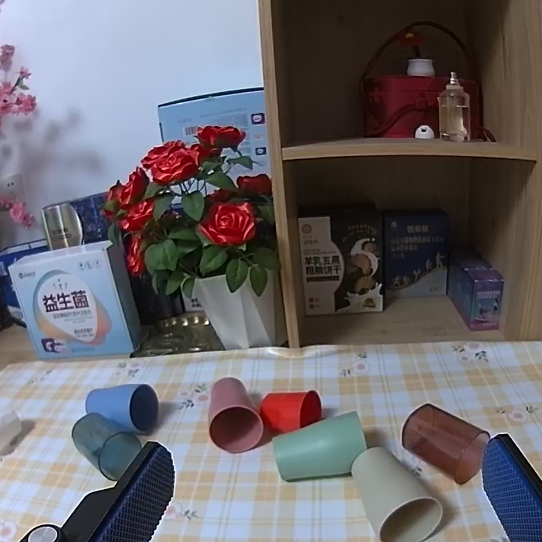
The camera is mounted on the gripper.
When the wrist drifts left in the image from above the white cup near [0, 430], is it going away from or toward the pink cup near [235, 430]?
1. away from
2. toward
1.
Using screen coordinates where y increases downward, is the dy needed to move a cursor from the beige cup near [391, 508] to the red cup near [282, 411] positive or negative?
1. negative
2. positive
1.
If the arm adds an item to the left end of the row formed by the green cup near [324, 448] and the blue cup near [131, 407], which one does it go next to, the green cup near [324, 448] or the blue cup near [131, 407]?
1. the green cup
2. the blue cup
2.
